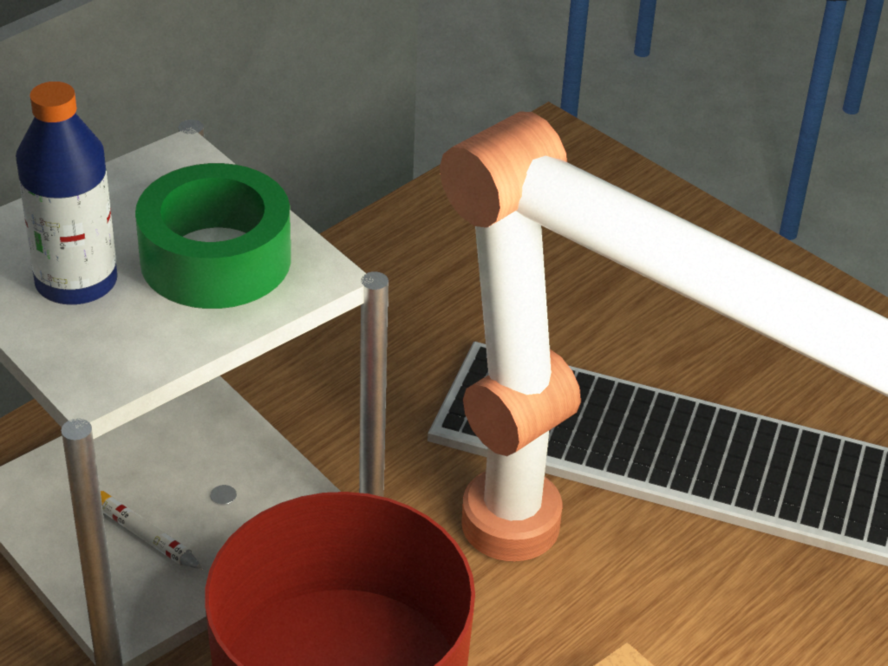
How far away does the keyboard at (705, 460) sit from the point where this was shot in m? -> 1.61 m
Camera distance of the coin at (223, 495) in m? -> 1.55 m
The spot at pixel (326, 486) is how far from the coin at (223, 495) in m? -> 0.09 m
